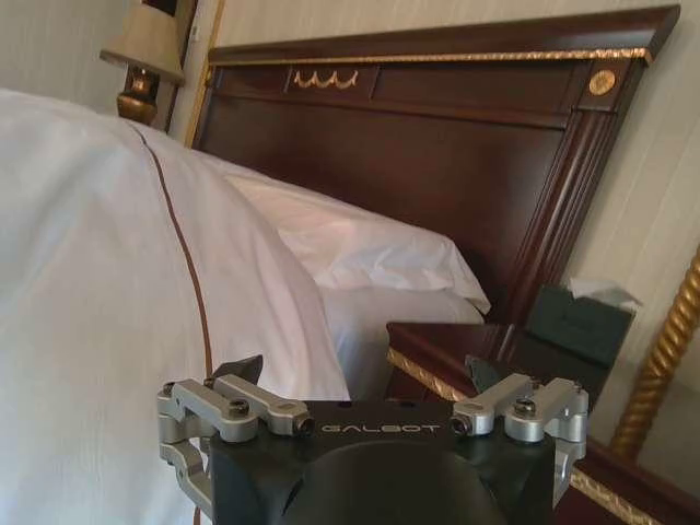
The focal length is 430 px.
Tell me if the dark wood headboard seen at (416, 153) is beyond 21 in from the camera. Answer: Yes.
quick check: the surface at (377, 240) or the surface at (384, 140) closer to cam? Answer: surface at (377, 240)
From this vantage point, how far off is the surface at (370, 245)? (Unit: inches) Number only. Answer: 33.7
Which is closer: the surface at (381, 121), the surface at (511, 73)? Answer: surface at (511, 73)
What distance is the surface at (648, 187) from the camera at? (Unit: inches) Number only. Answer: 34.8
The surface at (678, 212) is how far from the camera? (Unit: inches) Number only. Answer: 33.4
